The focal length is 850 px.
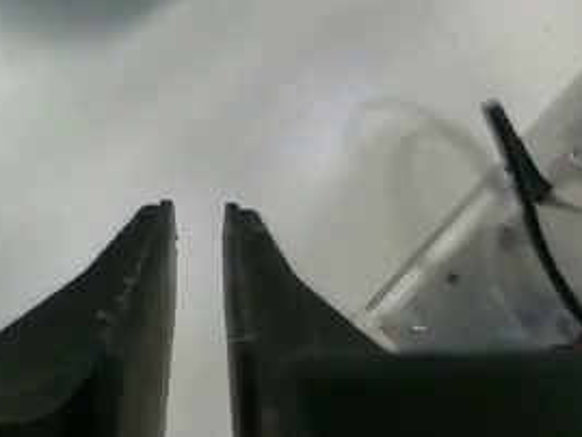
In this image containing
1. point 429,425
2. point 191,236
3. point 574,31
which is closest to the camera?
point 429,425

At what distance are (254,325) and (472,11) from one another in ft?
1.170

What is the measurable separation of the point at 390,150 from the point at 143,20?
133 millimetres

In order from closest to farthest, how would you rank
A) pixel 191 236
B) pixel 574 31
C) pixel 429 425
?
pixel 429 425 → pixel 191 236 → pixel 574 31

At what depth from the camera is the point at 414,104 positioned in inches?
15.92

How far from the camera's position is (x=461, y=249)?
42.0cm

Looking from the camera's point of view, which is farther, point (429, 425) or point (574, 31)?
point (574, 31)

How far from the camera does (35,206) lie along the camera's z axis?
32.4 cm

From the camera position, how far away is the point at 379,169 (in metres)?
0.398

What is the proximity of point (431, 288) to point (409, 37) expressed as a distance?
11.9cm

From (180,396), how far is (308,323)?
279mm

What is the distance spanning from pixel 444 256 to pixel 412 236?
0.020 metres

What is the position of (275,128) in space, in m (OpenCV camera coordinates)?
(-0.007, -0.040, 0.371)

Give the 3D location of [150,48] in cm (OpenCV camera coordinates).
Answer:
(-5.8, -7.0, 34.0)

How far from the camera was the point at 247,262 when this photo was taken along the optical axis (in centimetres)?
11.4

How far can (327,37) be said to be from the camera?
379mm

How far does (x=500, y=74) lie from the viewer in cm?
42.8

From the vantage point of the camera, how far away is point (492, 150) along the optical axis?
1.406 ft

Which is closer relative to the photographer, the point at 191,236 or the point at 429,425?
the point at 429,425

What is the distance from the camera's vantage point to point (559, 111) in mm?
443

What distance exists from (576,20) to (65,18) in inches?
10.74

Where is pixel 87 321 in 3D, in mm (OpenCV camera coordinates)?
(-22, 11, 94)
